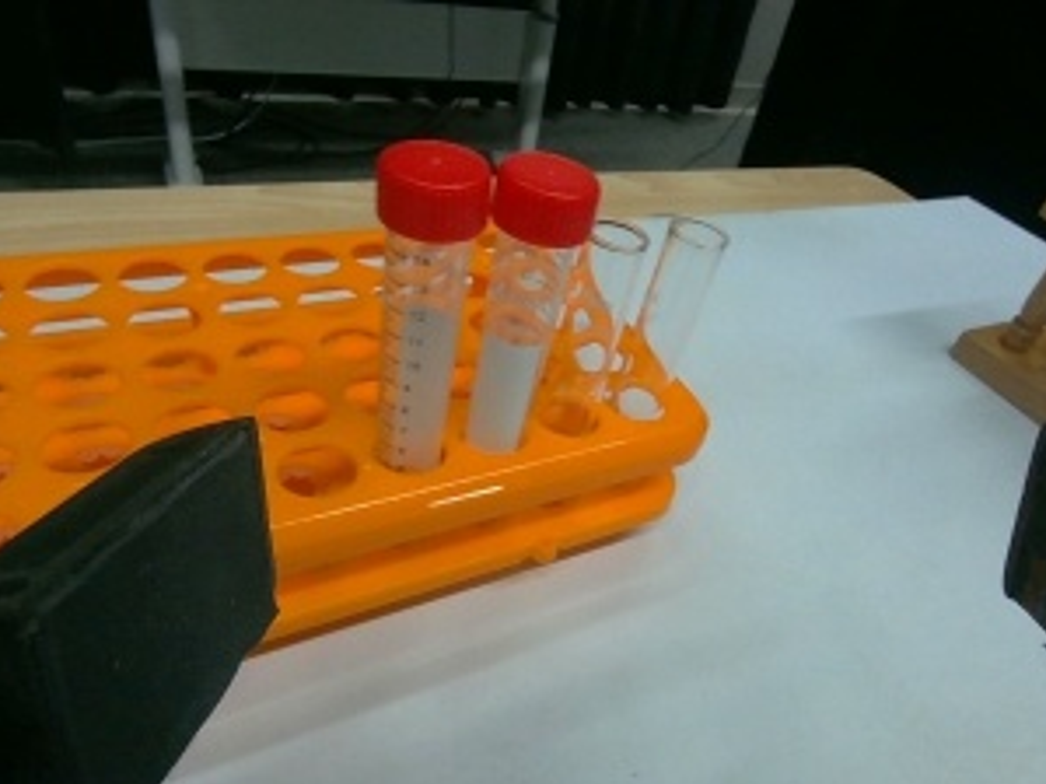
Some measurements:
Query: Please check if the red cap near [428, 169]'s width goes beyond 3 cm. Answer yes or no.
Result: No
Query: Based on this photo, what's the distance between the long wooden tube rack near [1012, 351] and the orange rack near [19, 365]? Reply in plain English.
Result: The long wooden tube rack near [1012, 351] and the orange rack near [19, 365] sit about 38.8 cm from each other.
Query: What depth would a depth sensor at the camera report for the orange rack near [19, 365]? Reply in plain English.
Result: The scene depth at the orange rack near [19, 365] is 18.3 cm.
